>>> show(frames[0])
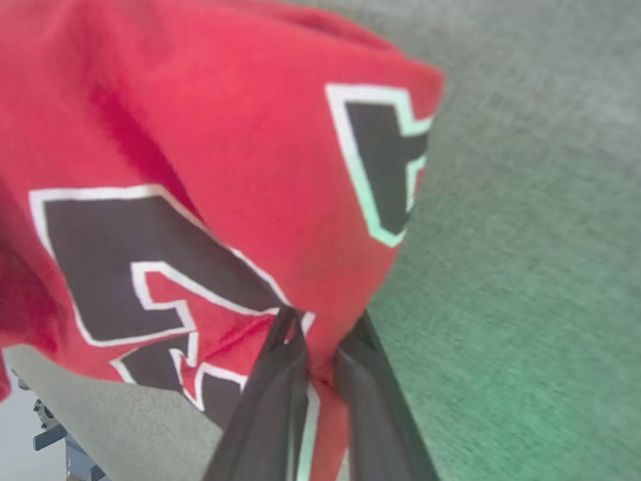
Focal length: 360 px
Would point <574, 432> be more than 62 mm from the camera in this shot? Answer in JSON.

{"answer": true}

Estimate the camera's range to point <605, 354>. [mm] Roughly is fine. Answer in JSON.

{"answer_mm": 93}

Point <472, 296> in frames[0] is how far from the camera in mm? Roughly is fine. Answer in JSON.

{"answer_mm": 104}

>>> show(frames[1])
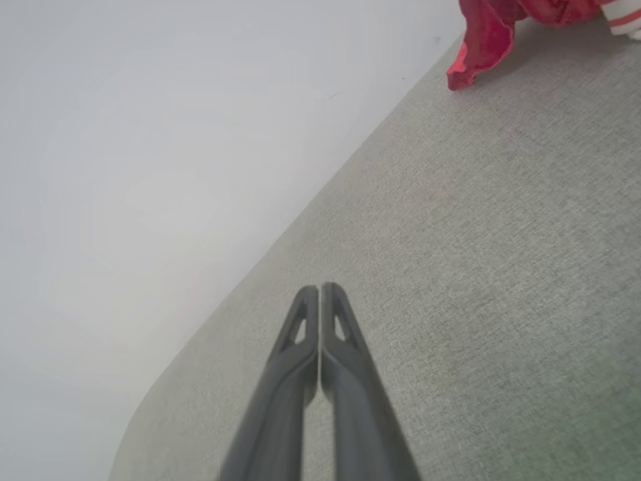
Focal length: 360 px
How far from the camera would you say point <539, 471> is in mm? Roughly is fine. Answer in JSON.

{"answer_mm": 131}

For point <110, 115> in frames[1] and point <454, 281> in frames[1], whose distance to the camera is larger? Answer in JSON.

{"answer": "point <110, 115> in frames[1]"}

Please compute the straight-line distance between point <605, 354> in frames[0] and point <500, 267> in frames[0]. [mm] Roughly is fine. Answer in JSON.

{"answer_mm": 34}

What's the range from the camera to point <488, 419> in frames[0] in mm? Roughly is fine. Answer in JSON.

{"answer_mm": 108}

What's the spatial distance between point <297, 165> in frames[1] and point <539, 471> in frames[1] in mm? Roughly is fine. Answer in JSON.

{"answer_mm": 516}

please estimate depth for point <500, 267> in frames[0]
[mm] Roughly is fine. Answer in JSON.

{"answer_mm": 98}

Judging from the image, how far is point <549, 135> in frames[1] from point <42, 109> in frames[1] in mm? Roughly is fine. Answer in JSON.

{"answer_mm": 572}

